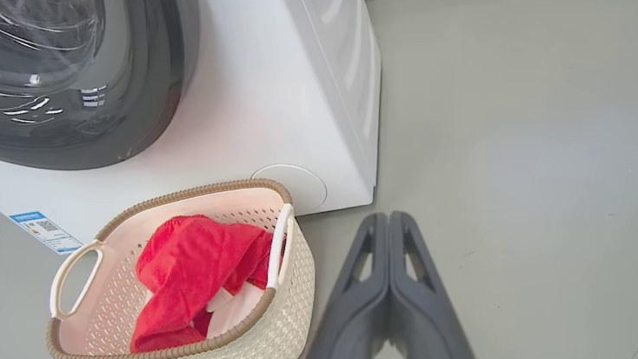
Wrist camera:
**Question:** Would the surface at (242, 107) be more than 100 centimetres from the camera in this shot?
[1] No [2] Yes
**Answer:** [1] No

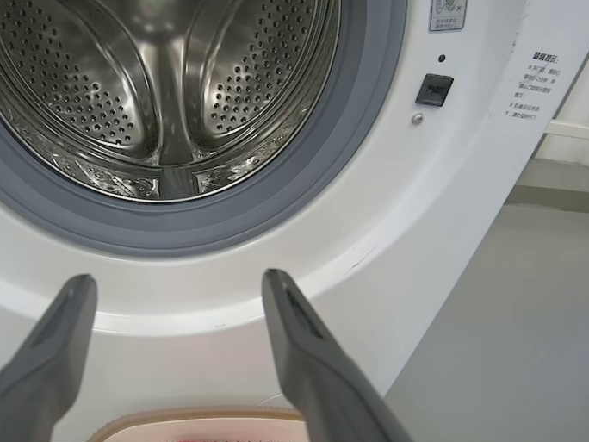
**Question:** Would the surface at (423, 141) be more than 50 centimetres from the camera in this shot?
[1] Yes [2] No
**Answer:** [2] No

